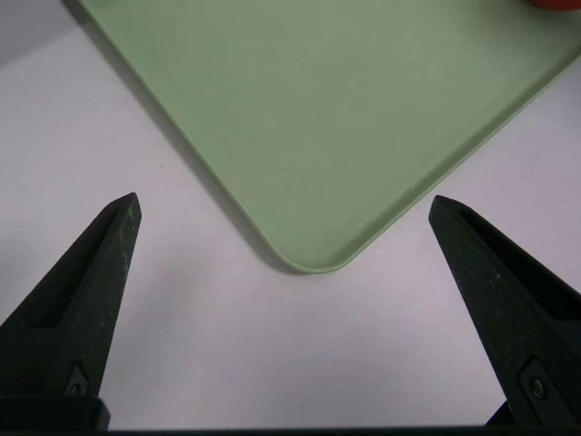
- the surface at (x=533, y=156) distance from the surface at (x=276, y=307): 228 mm
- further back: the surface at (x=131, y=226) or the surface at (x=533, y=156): the surface at (x=533, y=156)
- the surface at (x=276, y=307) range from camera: 238 mm
